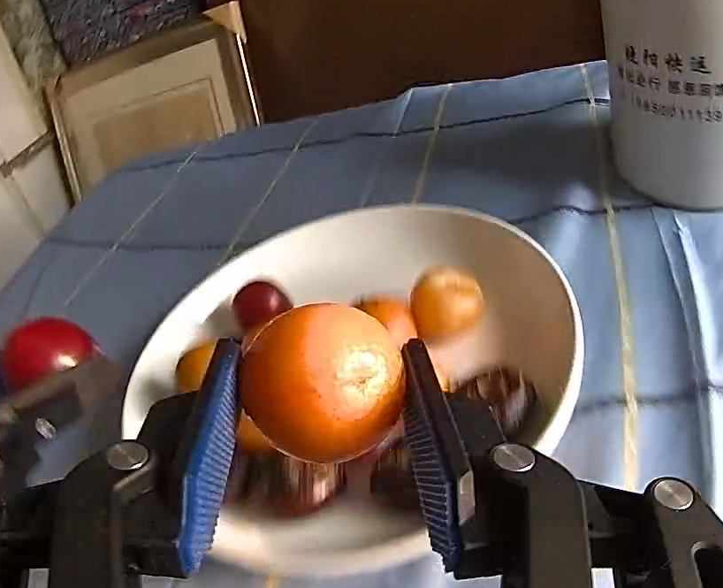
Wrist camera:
When the surface at column 28, row 176 and the surface at column 200, row 528 are compared by distance to the camera, the closer is the surface at column 200, row 528.
A string stretched from the surface at column 382, row 461 to the surface at column 470, row 424 would measure 15 cm.
The distance between the lens and the surface at column 277, row 31 is 111 cm.
Between the surface at column 200, row 528 and the surface at column 277, row 31, the distance is 122 cm.
